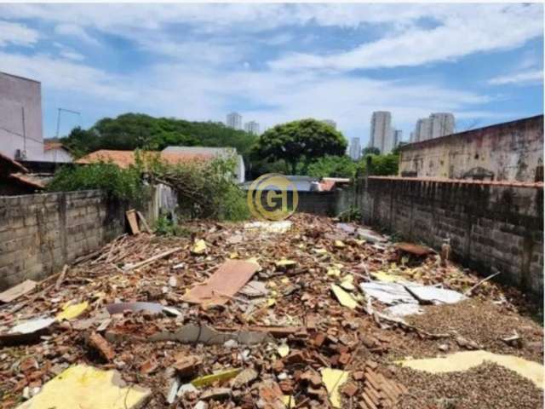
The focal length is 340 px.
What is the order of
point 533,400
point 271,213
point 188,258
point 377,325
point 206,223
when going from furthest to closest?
point 271,213 → point 206,223 → point 188,258 → point 377,325 → point 533,400

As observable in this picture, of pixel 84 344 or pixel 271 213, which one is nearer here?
pixel 84 344

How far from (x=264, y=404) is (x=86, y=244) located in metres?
5.39

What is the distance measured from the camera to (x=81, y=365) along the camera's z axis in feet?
10.0

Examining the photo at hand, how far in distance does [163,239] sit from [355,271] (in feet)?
14.3

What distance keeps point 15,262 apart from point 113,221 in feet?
9.79

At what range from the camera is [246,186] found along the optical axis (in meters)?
17.0

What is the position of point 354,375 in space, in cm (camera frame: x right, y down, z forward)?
(67, 139, 276)

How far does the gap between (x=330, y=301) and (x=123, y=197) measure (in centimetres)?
561

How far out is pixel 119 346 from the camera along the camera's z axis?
10.7ft

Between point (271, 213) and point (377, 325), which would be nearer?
point (377, 325)

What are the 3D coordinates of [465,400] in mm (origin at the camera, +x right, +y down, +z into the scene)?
(1408, 1433, 2482)

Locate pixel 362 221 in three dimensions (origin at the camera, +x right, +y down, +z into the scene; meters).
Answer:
(3.36, 0.62, 12.71)

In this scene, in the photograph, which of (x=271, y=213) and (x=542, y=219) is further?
(x=271, y=213)

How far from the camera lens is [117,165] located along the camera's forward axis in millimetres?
8000

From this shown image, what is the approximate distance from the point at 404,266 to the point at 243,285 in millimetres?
3057

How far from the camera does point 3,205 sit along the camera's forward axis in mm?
4457

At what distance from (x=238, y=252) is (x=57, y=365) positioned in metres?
4.06

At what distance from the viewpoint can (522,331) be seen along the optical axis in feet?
11.7

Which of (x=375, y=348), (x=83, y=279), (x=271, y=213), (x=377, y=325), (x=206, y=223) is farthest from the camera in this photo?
(x=271, y=213)

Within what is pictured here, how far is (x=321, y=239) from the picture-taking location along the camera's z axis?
7848 millimetres

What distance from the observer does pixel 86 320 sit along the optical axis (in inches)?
150

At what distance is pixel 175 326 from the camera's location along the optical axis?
11.6 ft
